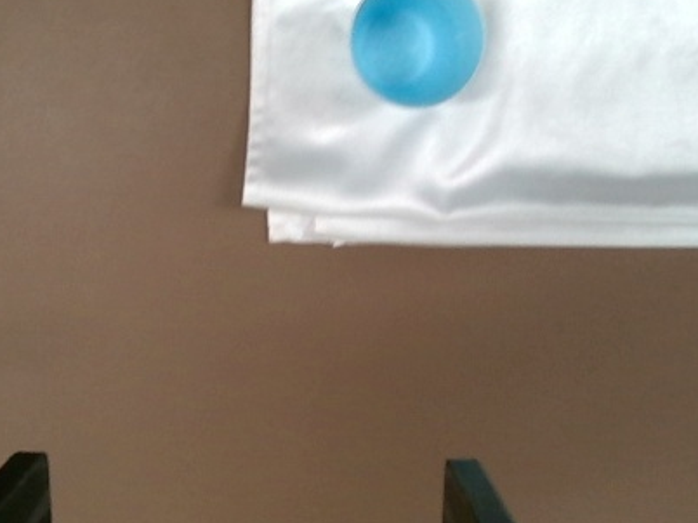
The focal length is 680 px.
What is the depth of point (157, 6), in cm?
45.2
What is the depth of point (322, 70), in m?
0.46
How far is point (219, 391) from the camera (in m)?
0.51
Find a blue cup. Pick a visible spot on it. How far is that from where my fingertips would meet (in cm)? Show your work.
Where the fingertips would meet: at (247, 489), depth ≈ 16.4 cm
Blue cup: at (417, 35), depth ≈ 43.0 cm
Forward = object depth - fingertip depth = 43.0 - 16.4 = 26.6 cm
Right of the fingertips ≈ 9.2 cm
Down from the fingertips ≈ -19.0 cm
Straight-line distance = sqrt(forward^2 + right^2 + down^2) = sqrt(26.6^2 + 9.2^2 + (-19.0)^2) = 34.0 cm
